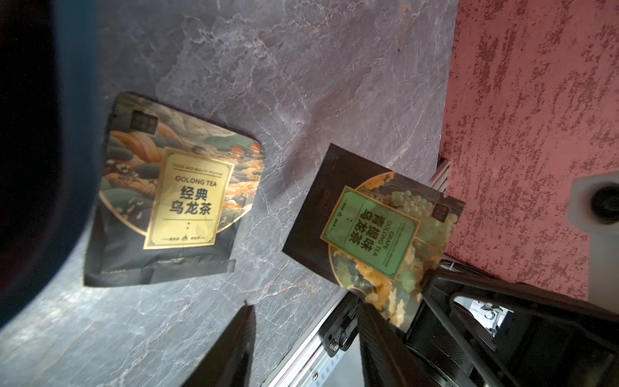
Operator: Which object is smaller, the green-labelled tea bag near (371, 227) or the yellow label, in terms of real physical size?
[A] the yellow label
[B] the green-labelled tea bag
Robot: A
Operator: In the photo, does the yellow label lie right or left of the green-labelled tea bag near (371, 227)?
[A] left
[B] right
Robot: A
